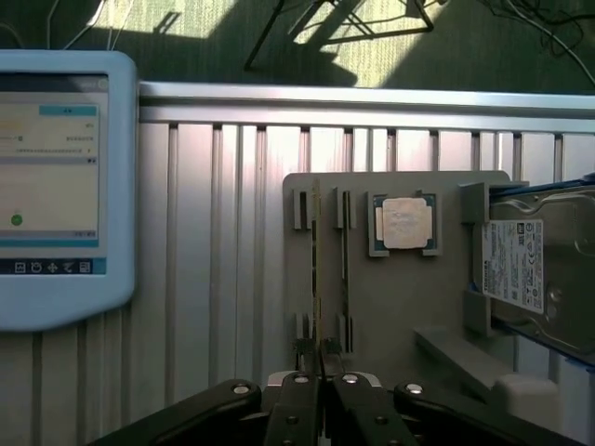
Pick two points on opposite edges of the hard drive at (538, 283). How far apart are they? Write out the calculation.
Physical size ≈ 10.4 cm
Endpoints: (538, 187), (538, 341)
Size in pixels = 341 - 187 = 154 px
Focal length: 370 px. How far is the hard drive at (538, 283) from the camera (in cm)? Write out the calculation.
Distance = focal length × physical size / size in pixels = 370 × 10.4 / 154 = 25.0 cm
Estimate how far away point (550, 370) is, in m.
0.341
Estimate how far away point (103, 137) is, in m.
0.296
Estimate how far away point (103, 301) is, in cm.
29.0
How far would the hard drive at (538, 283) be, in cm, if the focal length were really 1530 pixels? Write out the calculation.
Distance = focal length × physical size / size in pixels = 1530 × 10.4 / 154 = 103.3 cm
